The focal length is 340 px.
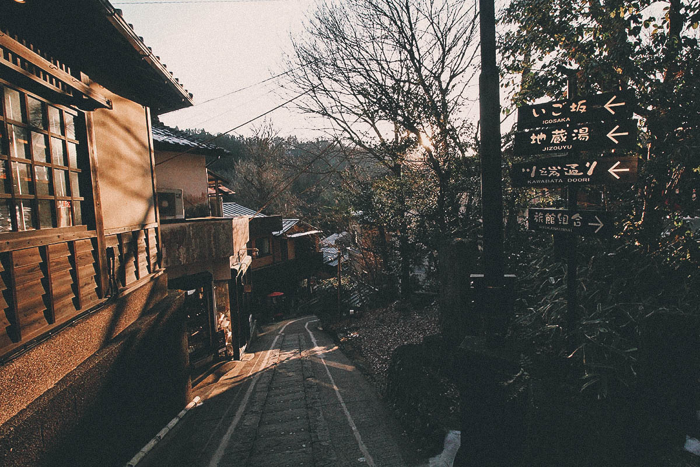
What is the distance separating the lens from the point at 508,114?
9766mm

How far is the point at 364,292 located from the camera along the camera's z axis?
23250 millimetres

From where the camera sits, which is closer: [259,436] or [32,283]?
[32,283]

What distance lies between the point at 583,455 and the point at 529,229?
9.40 ft

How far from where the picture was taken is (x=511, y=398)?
15.7 ft

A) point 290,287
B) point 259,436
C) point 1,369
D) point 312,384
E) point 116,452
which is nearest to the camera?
point 1,369

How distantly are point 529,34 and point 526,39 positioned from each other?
0.39ft

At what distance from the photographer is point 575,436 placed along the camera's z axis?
13.1ft

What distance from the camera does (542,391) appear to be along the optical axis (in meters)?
4.44

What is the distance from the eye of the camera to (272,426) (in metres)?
7.34

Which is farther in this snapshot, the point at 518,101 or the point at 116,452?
the point at 518,101

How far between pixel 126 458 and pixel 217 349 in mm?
7937

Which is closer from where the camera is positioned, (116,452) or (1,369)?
(1,369)

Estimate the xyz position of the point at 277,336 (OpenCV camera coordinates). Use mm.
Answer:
(-4489, 6415, 20969)

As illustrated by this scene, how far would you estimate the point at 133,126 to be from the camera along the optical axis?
24.9 feet

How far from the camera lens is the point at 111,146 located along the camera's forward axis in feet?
21.6

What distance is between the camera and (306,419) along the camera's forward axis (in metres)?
7.56

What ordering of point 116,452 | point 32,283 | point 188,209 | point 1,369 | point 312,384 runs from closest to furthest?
point 1,369 → point 32,283 → point 116,452 → point 312,384 → point 188,209

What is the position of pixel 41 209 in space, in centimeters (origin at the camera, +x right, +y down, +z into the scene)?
(-393, -30, 428)

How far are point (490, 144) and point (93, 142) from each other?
6.38m

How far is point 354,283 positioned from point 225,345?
12455 millimetres

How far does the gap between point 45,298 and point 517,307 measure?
27.3 feet

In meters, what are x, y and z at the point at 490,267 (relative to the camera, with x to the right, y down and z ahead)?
(2.05, 0.49, 4.91)
